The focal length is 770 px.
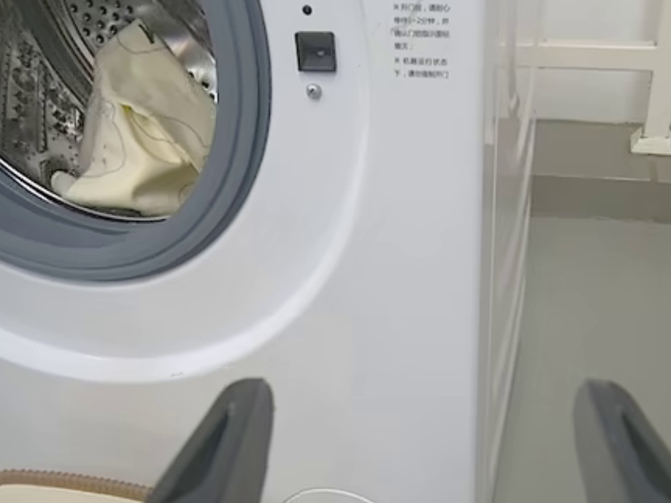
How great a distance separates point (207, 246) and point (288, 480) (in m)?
0.188

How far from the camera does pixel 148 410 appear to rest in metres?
0.565

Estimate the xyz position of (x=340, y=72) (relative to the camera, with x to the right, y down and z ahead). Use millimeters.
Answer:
(3, -95, 406)

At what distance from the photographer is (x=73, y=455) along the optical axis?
24.32 inches

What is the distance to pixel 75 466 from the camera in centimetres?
62.3

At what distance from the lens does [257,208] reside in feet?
1.539

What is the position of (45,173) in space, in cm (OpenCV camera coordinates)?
(-23.3, -6.3, 63.7)

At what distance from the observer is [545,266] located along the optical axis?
1060 mm

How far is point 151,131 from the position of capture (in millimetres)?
593

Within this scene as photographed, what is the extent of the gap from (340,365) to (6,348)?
261 millimetres

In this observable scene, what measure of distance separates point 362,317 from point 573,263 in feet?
2.242

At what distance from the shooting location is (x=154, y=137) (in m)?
0.591

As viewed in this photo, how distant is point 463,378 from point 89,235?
0.953 ft

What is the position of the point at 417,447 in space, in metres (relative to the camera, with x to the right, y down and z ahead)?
(0.055, 0.133, 0.507)

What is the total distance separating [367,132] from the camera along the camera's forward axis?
1.366 ft

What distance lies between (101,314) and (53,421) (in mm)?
112

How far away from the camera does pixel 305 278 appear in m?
0.479
